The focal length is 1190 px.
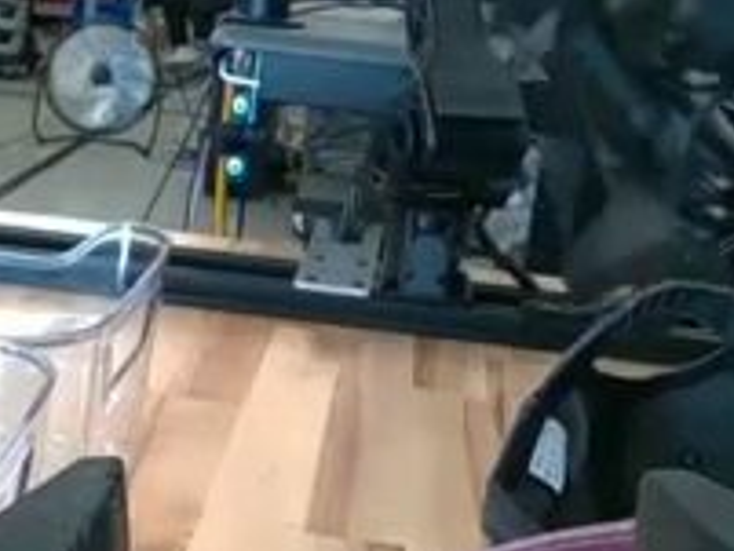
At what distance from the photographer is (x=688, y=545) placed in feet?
0.317

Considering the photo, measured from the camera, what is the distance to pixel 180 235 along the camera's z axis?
2.014 ft

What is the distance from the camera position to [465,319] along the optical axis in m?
0.555

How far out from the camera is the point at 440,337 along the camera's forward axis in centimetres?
54.7

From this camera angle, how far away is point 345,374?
0.490 metres

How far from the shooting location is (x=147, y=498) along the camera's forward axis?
390 mm

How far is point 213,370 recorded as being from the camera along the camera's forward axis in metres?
0.478

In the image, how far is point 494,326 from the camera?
0.557 m

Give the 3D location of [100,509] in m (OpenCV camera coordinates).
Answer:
(-0.021, 0.019, 0.092)

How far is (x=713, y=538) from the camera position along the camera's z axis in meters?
0.093
